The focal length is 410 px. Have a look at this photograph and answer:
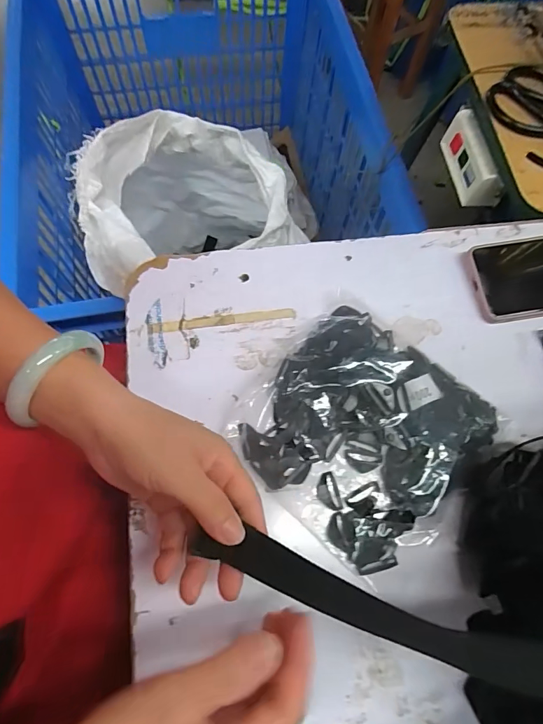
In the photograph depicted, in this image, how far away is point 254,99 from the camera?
1.12m

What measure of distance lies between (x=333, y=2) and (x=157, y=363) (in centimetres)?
87.0

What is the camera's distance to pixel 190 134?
23.79 inches

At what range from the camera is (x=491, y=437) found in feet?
1.12

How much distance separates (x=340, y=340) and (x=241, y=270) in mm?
117

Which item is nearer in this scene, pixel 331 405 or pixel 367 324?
pixel 331 405

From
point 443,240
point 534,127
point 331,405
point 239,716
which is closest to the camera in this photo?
point 239,716

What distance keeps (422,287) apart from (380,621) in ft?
0.95

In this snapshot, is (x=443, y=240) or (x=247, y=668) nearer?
(x=247, y=668)

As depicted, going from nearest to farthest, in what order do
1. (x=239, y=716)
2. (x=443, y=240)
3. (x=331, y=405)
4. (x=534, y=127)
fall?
(x=239, y=716)
(x=331, y=405)
(x=443, y=240)
(x=534, y=127)

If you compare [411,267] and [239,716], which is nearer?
[239,716]

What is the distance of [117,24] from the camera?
2.914 feet

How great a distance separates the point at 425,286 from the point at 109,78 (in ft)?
3.27

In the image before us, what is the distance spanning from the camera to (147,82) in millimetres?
1012

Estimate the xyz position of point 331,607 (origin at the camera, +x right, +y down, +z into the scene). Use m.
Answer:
(0.033, 0.135, 0.225)

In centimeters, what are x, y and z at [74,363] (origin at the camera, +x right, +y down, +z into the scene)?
(-12.5, 0.1, 25.9)

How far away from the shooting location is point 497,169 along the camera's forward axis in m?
0.46

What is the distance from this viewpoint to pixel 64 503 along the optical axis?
0.31 meters

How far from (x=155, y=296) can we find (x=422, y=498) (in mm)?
281

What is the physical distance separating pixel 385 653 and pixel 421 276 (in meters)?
0.32

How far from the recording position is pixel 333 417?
33.6cm

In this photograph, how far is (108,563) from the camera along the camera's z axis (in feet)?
1.18

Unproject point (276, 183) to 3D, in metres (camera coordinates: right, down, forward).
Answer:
(0.008, -0.255, 0.584)
